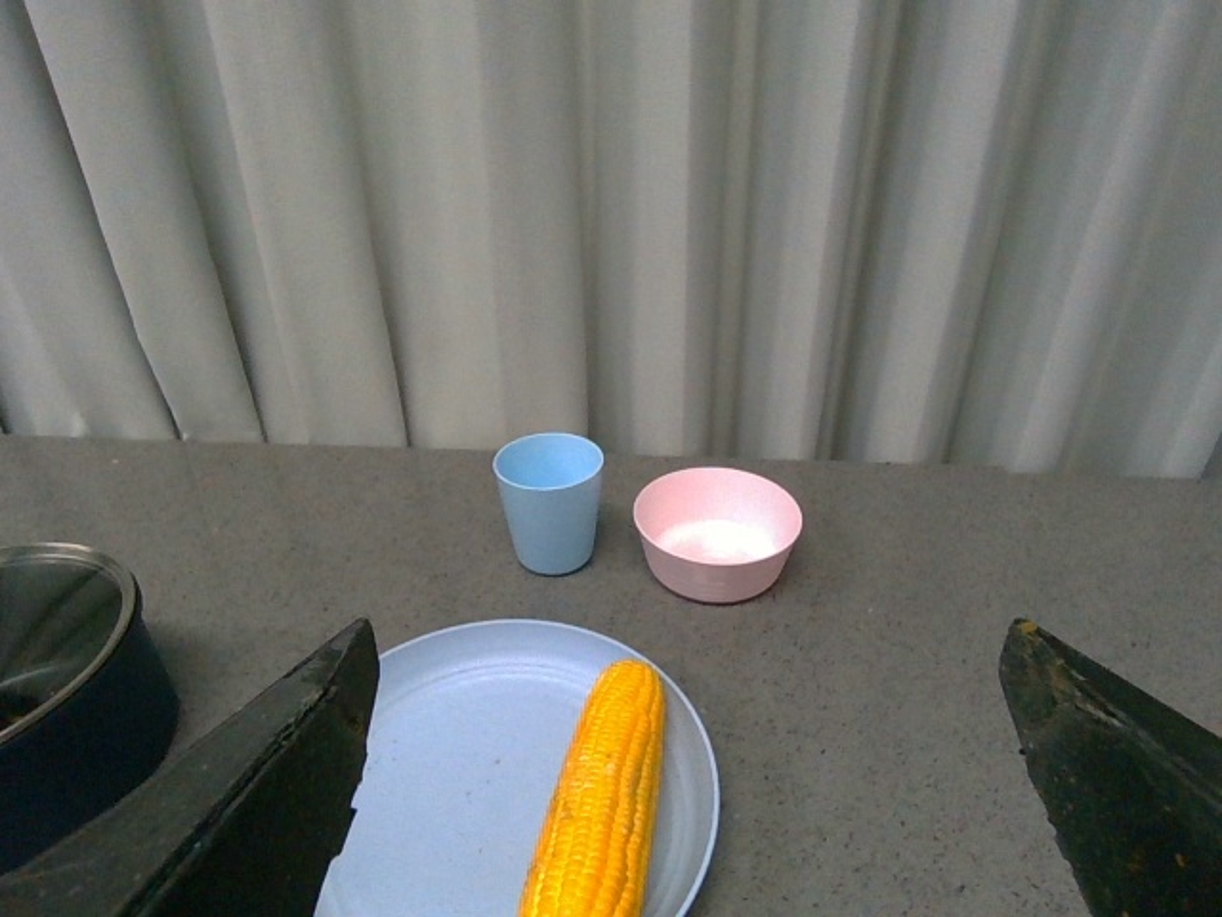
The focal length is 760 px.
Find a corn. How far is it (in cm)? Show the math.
Pixel: (596, 839)
Edge pixels: (556, 785), (655, 799)
Apparent size = sqrt((655 - 556)^2 + (799 - 785)^2) = 100 px
Real size: about 4.6 cm
Depth = focal length * real size / apparent size = 760 * 4.6 / 100 = 35.0 cm
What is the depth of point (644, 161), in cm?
58.9
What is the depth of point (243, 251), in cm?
65.3
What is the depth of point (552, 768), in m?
0.40
